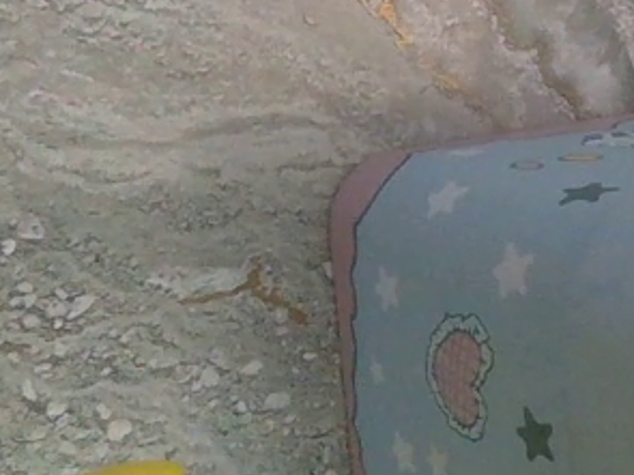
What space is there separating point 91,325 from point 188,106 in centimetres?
3.4

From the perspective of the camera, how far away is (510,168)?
0.364 ft

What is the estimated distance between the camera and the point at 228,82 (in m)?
0.127

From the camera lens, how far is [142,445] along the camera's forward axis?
0.132 m

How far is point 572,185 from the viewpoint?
0.097 metres

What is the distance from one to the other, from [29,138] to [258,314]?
0.139 feet

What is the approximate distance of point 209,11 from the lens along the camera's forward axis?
123mm

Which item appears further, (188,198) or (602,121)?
(602,121)

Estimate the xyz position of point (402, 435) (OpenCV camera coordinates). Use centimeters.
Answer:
(1.3, 2.8, 12.2)

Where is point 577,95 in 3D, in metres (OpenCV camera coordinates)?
(0.050, -0.027, 0.157)

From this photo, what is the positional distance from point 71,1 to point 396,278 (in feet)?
0.186

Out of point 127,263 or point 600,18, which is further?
point 600,18

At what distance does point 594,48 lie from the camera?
0.157 m

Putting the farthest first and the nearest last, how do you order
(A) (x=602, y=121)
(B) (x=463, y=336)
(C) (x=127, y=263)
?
(A) (x=602, y=121) → (C) (x=127, y=263) → (B) (x=463, y=336)

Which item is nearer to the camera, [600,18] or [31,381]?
[31,381]

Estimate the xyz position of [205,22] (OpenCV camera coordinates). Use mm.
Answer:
(-16, -31, 124)

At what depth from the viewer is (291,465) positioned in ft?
0.472

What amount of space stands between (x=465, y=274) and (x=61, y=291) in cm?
5.6

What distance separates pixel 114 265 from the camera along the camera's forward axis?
12.5 cm

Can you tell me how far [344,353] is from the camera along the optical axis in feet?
0.443

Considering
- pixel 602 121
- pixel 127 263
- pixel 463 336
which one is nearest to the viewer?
pixel 463 336

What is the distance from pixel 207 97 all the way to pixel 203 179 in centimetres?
1.2
